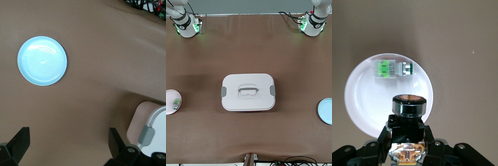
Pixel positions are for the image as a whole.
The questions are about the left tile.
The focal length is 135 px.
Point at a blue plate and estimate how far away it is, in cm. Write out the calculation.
Location: (42, 61)
Endpoints: (17, 61), (67, 61)
Size in pixels = 67 - 17 = 50 px
Actual size ≈ 18.7 cm
Distance from the camera = focal length · actual size / size in pixels = 135 · 18.7 / 50 = 50.5 cm
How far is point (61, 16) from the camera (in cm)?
50.1
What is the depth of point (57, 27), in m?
0.507
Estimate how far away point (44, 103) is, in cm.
55.2
